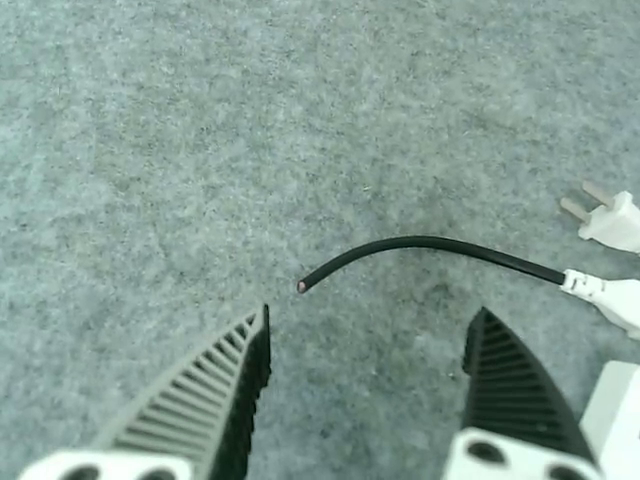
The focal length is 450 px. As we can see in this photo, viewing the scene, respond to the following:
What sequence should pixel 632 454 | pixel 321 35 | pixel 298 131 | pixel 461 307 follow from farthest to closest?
pixel 321 35
pixel 298 131
pixel 461 307
pixel 632 454

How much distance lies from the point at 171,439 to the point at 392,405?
0.338 ft

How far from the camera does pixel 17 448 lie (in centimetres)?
14.5

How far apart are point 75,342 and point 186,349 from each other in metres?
0.04

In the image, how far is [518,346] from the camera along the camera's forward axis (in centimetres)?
10.7

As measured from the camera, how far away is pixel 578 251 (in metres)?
0.20

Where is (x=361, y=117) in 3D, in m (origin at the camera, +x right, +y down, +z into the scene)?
(0.021, -0.059, 0.215)

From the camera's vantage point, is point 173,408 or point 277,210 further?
point 277,210

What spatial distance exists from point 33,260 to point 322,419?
0.12 metres

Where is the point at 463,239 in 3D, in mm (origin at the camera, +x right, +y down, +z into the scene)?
(63, -1, 196)

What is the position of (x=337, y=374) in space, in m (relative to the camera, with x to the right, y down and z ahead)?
(0.007, 0.049, 0.167)

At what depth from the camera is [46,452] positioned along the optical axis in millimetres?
146

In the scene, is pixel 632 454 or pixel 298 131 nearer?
pixel 632 454

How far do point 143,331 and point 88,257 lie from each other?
1.44 inches

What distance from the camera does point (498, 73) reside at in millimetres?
238

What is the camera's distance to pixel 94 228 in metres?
0.18

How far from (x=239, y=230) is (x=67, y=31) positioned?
13.1cm

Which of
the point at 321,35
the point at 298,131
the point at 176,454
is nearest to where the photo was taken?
the point at 176,454

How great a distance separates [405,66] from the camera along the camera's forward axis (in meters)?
0.23

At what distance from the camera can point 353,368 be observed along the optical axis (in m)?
0.17

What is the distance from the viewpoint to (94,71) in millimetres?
206

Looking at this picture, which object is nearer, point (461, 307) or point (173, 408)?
point (173, 408)

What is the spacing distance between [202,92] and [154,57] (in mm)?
30
